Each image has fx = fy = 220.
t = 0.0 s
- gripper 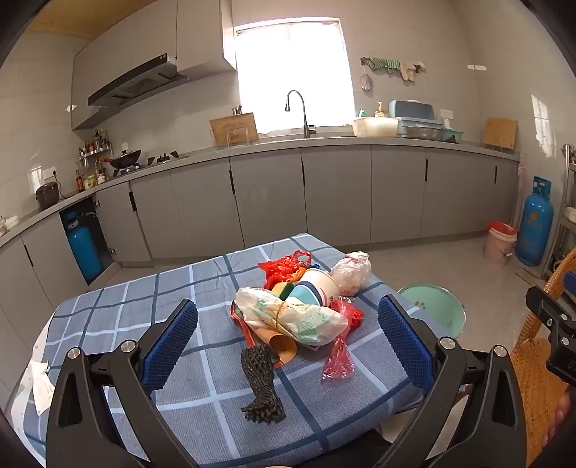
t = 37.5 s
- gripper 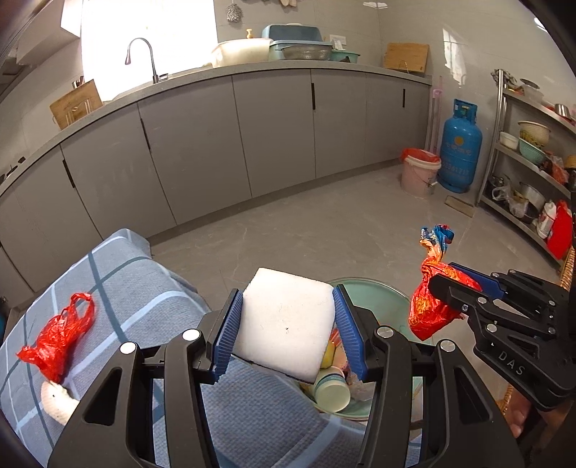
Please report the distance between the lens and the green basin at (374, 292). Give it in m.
0.332 meters.
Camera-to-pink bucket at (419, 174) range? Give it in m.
1.113 meters.
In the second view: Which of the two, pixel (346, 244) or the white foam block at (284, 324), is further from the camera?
Pixel (346, 244).
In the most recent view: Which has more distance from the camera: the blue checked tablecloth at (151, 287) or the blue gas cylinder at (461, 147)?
The blue gas cylinder.
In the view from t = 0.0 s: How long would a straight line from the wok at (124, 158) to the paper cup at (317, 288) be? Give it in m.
1.885 meters.
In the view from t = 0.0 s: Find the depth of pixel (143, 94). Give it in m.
1.443 meters.
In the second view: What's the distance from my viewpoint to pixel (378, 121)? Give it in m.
1.253 meters.
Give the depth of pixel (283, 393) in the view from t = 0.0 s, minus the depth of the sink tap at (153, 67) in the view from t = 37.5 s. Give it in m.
-0.593 meters.
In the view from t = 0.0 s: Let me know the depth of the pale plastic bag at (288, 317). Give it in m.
0.285 meters.
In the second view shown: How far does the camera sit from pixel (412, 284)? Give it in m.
0.766 meters.
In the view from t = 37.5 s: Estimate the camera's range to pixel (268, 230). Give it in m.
1.090 meters.
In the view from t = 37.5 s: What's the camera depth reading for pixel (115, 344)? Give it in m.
0.163 meters.
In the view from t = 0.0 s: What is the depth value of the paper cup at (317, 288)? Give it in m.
0.340 meters.
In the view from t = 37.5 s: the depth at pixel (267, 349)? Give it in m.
0.101 meters.
